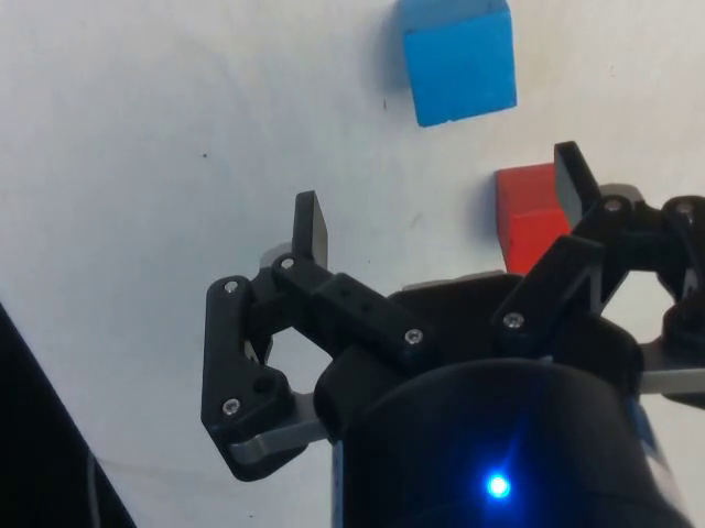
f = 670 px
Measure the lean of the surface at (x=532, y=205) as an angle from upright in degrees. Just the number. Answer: 2
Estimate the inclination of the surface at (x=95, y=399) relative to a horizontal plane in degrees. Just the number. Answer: 0
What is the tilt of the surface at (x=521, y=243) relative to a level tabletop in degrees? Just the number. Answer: 4
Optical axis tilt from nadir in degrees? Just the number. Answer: 39
